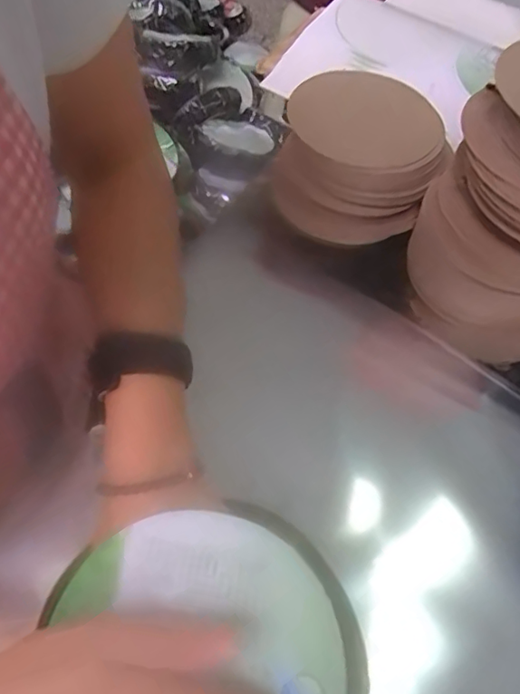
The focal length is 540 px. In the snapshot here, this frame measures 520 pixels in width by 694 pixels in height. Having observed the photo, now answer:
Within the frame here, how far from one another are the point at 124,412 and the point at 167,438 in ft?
0.094

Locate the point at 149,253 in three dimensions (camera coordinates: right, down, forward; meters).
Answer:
(-0.066, -0.056, 0.323)

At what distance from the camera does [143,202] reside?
317 mm

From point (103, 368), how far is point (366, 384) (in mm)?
258

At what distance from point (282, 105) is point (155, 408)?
1175mm

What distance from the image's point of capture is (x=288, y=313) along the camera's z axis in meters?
0.509

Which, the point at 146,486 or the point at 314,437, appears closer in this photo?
the point at 146,486

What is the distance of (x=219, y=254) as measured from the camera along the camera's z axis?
1.697 ft

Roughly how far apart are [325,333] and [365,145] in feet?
0.552

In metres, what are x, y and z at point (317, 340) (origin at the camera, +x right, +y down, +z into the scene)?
(0.054, -0.006, 0.503)

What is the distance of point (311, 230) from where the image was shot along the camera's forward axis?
0.518 m

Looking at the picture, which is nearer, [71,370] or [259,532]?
[259,532]

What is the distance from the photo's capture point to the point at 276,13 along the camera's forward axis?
1.924m

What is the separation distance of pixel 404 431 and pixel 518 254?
0.180 m

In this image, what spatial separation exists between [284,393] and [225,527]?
25.1cm

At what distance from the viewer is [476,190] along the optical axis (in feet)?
1.285

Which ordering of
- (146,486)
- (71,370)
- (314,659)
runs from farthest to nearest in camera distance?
(71,370) → (146,486) → (314,659)

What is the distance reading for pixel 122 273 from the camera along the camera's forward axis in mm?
322

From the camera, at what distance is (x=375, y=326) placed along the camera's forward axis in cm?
49.2

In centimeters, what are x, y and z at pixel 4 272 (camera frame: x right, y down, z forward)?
(-11.0, -3.2, 23.2)

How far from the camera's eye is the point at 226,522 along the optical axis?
0.946 feet

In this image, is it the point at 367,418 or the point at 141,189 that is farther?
the point at 367,418

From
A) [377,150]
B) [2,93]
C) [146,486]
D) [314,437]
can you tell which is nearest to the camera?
[2,93]
